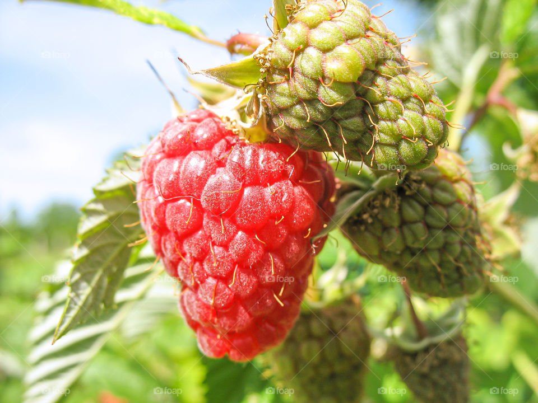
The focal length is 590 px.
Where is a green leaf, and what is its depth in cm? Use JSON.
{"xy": [102, 245], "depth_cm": 7.2}
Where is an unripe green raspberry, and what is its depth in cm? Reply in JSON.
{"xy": [425, 229], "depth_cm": 6.5}
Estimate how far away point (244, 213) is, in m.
0.060
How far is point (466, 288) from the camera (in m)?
0.067
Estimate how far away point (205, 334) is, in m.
0.067
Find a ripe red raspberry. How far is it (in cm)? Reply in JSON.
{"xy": [234, 229], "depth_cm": 6.1}
